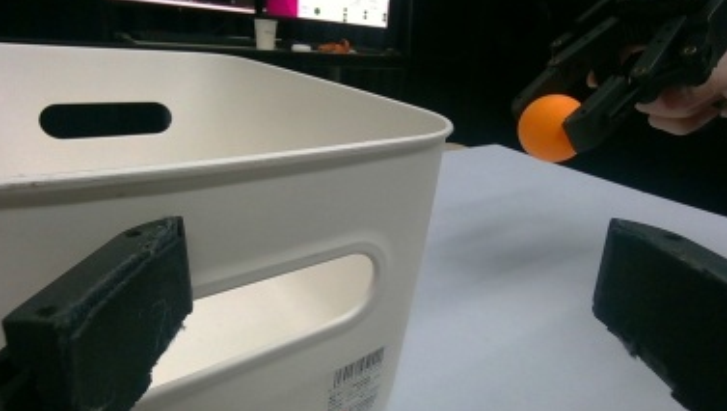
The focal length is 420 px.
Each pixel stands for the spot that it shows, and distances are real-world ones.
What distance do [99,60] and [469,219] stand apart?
0.359 metres

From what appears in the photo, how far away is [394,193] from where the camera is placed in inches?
5.58

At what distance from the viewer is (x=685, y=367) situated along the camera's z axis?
0.223 ft

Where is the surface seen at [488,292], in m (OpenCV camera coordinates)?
(0.098, 0.068, 0.328)

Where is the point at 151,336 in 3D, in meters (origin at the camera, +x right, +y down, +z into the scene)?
(-0.036, 0.022, 0.071)

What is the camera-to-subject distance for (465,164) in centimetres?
62.5

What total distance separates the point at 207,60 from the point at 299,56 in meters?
1.167

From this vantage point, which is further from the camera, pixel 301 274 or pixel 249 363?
pixel 301 274

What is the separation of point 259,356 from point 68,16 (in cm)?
164.4

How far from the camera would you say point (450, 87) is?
177.8 centimetres

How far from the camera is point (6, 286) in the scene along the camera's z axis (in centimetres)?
8.2

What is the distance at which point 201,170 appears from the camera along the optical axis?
0.095 metres

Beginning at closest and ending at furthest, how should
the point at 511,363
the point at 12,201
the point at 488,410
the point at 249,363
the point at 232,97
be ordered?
the point at 12,201, the point at 249,363, the point at 488,410, the point at 511,363, the point at 232,97

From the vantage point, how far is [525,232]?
0.434 meters

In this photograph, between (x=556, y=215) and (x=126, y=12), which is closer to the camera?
(x=556, y=215)

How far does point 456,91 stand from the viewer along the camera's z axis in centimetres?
178.2

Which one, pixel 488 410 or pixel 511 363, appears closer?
pixel 488 410

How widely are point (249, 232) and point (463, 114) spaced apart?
5.558 feet

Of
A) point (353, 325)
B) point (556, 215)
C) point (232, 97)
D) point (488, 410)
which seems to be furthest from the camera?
point (556, 215)

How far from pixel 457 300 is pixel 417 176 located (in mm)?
194

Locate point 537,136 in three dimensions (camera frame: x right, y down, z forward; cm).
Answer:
(10.3, -4.1, 24.9)

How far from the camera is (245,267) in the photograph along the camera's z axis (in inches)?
4.51

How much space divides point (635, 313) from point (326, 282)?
0.199 m
